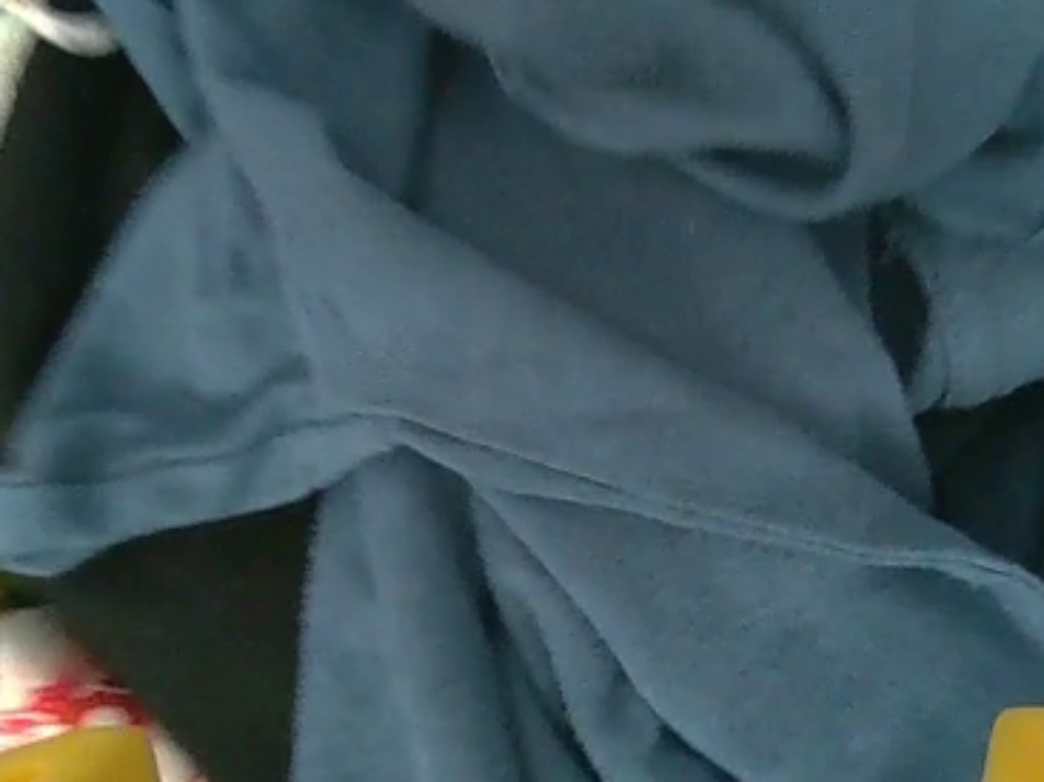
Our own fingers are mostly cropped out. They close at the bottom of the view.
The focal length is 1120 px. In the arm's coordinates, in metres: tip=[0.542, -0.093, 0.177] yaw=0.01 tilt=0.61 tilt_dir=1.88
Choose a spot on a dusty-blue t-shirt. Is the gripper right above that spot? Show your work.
Dusty-blue t-shirt: at (643, 321)
Spot straight below the gripper: (653, 678)
Error right in the picture ≈ -0.002 m
Error up in the picture ≈ 0.048 m
Picture right, in the arm's axes = (cos(yaw), sin(yaw)) = (cos(0.01), sin(0.01)) = (1.000, 0.010)
Picture up, in the arm's axes = (-sin(yaw), cos(yaw)) = (-0.010, 1.000)
Move = error right * picture right + error up * picture up = -0.002 * (1.000, 0.010) + 0.048 * (-0.010, 1.000) = (-0.002, 0.048) m
New position = tip + move = (0.542, -0.093) + (-0.002, 0.048) = (0.540, -0.045) m
Distance to move = sqrt((-0.002)^2 + 0.048^2) = 0.048 m
Lined up (within 0.02 m)? 0.048 >= 0.02, so no
